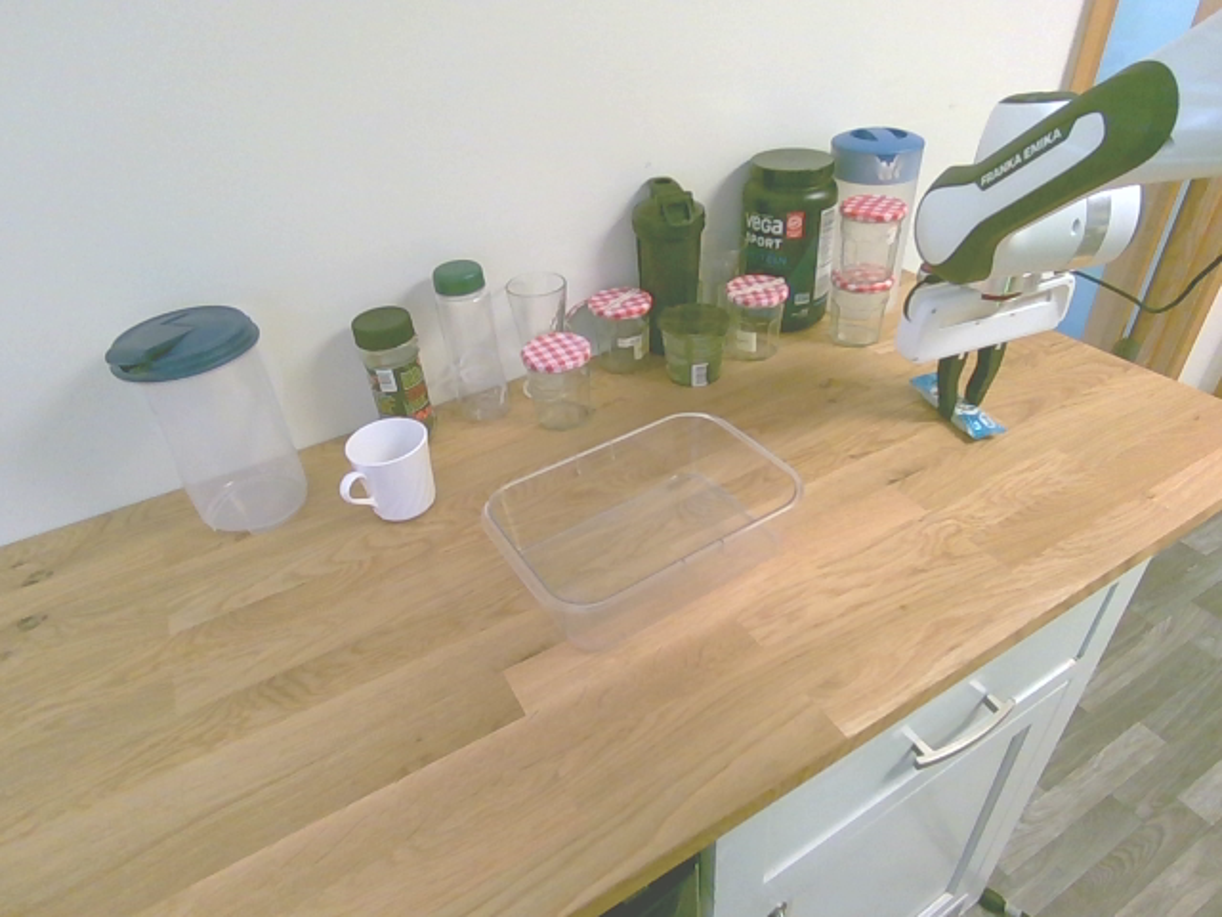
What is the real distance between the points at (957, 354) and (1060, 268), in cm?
18.2
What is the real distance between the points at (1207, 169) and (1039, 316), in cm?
36.5
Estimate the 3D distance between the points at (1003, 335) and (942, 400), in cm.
9.8
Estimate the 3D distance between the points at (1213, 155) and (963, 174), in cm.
18.2
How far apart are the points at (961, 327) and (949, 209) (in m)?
0.204
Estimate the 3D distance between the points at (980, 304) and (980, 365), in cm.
9.8
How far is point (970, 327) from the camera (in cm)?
78.5
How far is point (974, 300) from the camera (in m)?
0.765
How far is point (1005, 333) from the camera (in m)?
0.805
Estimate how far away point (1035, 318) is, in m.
0.805
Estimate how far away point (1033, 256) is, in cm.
61.7
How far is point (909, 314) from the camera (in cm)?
76.8
